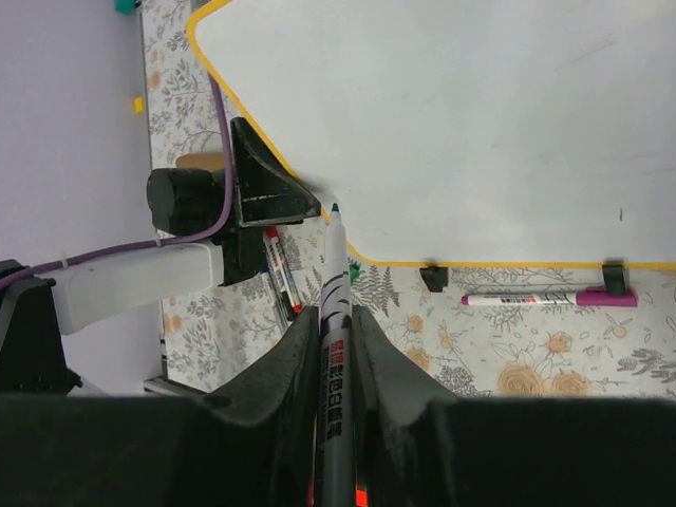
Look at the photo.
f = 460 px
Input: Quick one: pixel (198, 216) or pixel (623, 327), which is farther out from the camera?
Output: pixel (198, 216)
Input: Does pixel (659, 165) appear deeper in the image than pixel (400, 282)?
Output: no
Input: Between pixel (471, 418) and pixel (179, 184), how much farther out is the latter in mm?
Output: 421
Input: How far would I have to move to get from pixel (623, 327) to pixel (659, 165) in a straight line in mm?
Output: 151
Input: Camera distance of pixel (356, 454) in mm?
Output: 94
